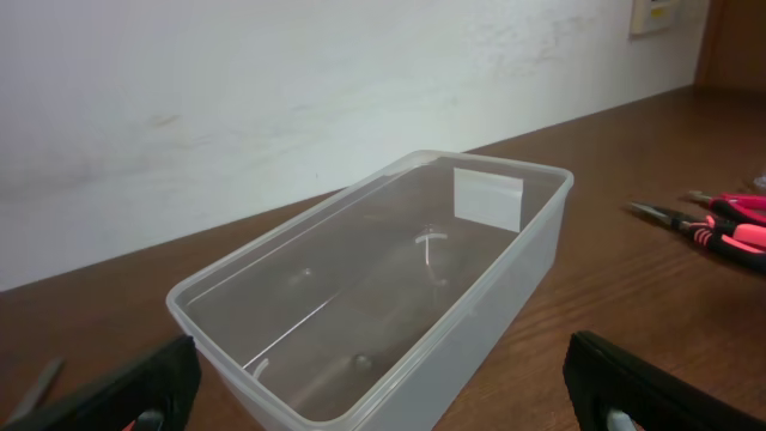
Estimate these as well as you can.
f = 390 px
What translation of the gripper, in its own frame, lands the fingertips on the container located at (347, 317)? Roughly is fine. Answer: Left 4 cm / down 18 cm / forward 22 cm
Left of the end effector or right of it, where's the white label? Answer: Right
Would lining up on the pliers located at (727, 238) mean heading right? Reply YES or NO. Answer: YES
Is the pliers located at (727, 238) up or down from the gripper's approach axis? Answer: Down
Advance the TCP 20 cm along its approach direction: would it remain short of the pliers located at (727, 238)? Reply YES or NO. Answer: YES
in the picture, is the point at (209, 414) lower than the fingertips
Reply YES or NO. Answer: YES
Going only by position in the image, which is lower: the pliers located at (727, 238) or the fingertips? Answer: The fingertips
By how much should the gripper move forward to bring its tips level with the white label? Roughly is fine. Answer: 32 cm
